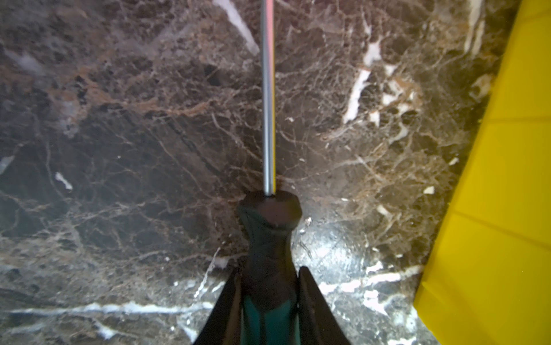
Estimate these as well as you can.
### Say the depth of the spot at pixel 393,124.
10.1 centimeters

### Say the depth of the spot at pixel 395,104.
10.0 centimeters

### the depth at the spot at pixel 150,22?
8.4 centimeters

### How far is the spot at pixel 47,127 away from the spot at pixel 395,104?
16.6 centimeters

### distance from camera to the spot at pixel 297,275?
8.4 centimeters

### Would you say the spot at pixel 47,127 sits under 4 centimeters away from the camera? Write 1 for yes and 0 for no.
0

